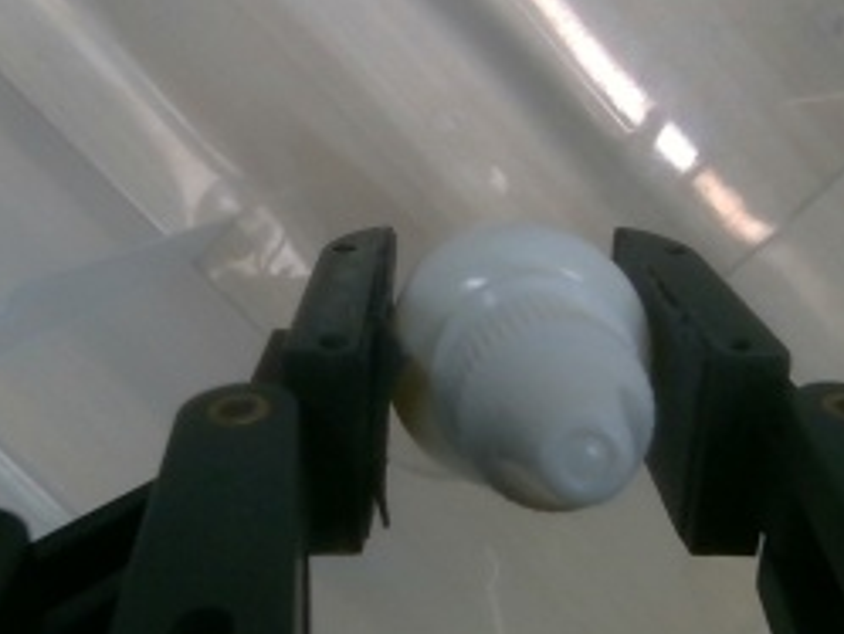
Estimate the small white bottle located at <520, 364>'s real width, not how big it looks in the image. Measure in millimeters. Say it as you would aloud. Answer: twenty-seven millimetres
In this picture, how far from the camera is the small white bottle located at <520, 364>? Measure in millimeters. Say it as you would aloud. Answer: seventy-three millimetres
